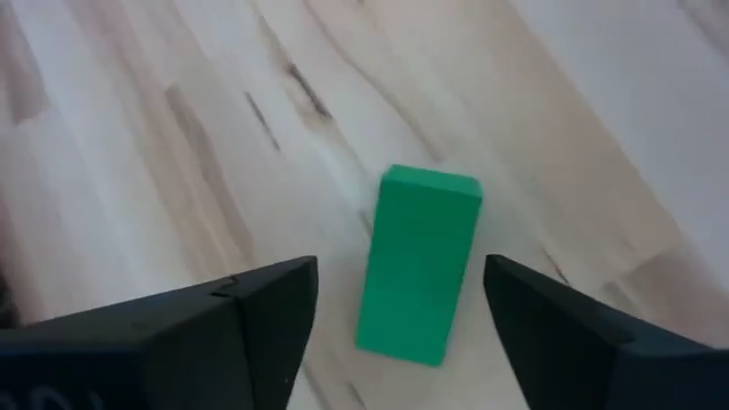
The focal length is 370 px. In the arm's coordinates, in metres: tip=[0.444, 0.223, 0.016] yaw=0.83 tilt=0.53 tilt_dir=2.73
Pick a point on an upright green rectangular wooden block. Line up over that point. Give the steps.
Upright green rectangular wooden block: pixel (417, 264)
Where the gripper would land: (403, 272)
Offset right in the picture ≈ 0.004 m
Offset up in the picture ≈ 0.002 m
Picture right, in the arm's axes = (cos(yaw), sin(yaw)) = (cos(0.83), sin(0.83)) = (0.675, 0.738)
Picture up, in the arm's axes = (-sin(yaw), cos(yaw)) = (-0.738, 0.675)
Move = offset right × picture right + offset up × picture up = 0.004 × (0.675, 0.738) + 0.002 × (-0.738, 0.675) = (0.001, 0.004) m
New position = tip + move = (0.444, 0.223) + (0.001, 0.004) = (0.445, 0.227) m
Distance to move = √(0.001² + 0.004²) = 0.004 m
Lined up to begin with (within 0.02 m)? 0.004 < 0.02, so yes
